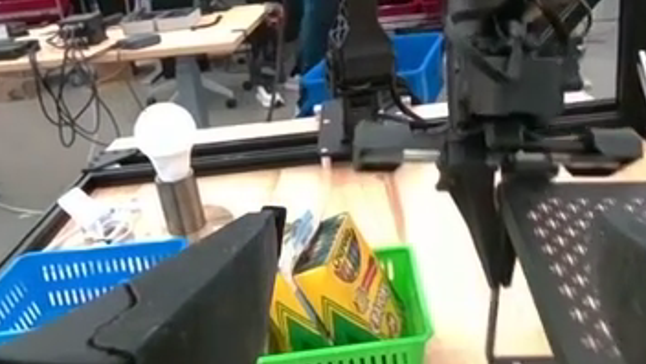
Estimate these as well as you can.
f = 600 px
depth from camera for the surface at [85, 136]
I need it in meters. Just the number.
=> 3.106
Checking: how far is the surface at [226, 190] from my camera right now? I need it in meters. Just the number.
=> 0.759
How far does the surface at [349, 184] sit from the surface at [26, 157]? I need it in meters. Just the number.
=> 3.093
